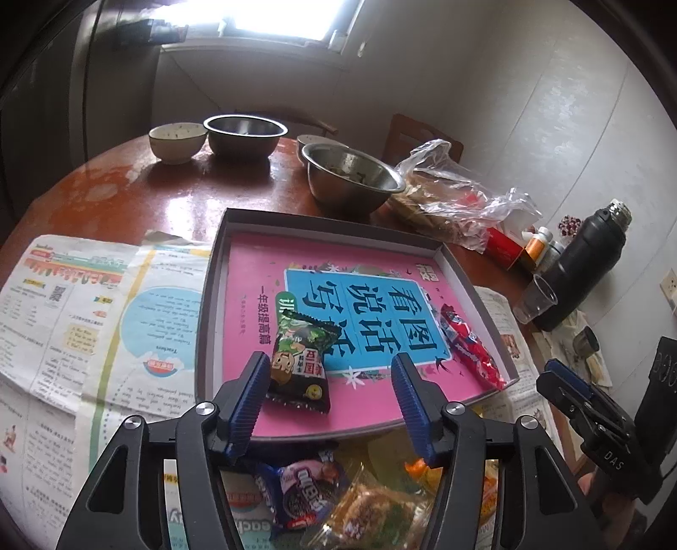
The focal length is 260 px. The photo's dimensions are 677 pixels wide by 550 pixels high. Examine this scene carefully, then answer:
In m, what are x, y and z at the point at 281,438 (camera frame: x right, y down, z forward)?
(-0.030, 0.086, 0.131)

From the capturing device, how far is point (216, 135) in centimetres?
36.6

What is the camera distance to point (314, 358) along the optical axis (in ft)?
0.595

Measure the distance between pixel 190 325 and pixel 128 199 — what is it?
24.6 centimetres

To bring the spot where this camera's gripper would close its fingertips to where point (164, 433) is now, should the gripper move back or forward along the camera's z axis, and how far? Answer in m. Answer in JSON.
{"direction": "back", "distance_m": 0.068}

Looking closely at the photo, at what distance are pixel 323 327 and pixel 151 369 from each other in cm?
14.4

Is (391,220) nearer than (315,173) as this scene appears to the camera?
No

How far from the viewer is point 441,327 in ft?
0.929

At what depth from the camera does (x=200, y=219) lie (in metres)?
0.290

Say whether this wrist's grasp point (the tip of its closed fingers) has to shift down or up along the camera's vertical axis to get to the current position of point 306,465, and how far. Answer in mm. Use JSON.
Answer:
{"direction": "down", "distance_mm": 70}

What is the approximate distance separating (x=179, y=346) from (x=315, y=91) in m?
1.277

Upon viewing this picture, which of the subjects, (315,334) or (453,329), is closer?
(315,334)

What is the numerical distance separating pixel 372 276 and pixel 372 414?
0.161 meters

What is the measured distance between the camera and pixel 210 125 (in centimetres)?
39.8

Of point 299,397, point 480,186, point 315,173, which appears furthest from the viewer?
point 480,186

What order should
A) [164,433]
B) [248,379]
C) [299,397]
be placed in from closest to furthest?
[164,433] → [248,379] → [299,397]

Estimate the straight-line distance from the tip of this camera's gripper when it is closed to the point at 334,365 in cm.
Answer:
8.4

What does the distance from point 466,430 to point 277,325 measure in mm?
177

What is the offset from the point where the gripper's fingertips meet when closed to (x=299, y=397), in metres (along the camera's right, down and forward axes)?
(-0.023, 0.039, 0.039)

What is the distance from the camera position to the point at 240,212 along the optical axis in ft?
0.863

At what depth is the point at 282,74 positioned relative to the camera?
2.904ft

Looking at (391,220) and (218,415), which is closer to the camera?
(218,415)

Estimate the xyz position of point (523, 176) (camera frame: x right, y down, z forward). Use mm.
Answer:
(768, -459, 776)

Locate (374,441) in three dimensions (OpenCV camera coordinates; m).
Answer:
(0.027, 0.101, 0.152)

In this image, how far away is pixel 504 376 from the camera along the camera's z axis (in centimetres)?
24.1

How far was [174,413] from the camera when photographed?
0.147 meters

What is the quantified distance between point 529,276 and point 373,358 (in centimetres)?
53.1
